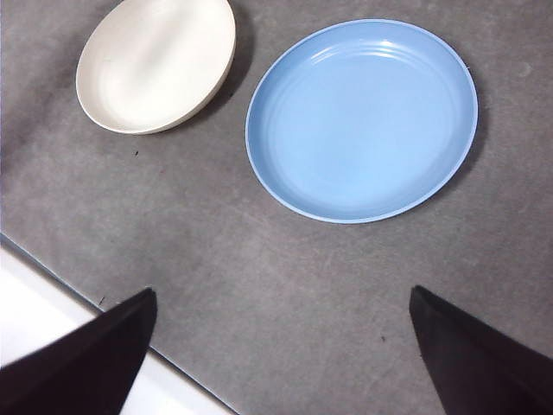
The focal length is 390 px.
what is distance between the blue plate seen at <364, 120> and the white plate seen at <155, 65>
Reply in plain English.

It's about 256 millimetres.

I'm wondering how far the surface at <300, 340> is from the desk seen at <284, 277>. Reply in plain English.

About 53 millimetres.

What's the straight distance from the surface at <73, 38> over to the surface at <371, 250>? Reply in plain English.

Close to 481 millimetres.

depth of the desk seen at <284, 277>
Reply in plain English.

Somewhere near 338 millimetres.

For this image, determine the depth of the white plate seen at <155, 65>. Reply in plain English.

454 millimetres or so.

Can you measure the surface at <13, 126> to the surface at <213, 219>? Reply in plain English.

324 millimetres

